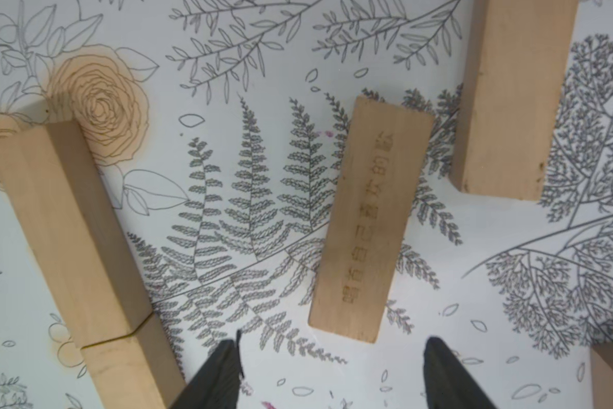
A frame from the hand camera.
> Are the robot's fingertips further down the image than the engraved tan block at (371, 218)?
Yes.
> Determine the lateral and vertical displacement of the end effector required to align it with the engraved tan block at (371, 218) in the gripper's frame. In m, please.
Right 0.014 meters; up 0.021 meters.
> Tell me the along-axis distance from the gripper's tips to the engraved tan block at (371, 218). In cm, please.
~3.1 centimeters.
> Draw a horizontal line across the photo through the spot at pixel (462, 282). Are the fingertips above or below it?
Below.
